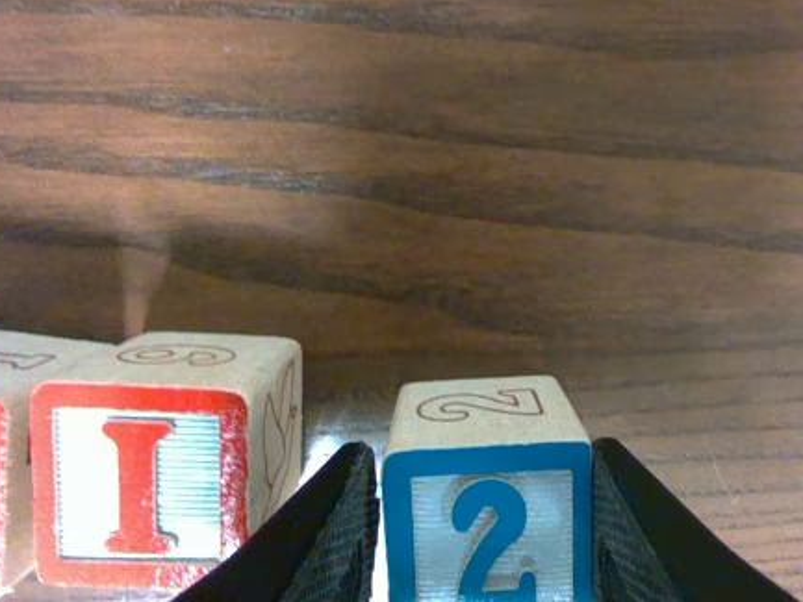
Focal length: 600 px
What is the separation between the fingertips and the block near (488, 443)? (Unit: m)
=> 0.017 m
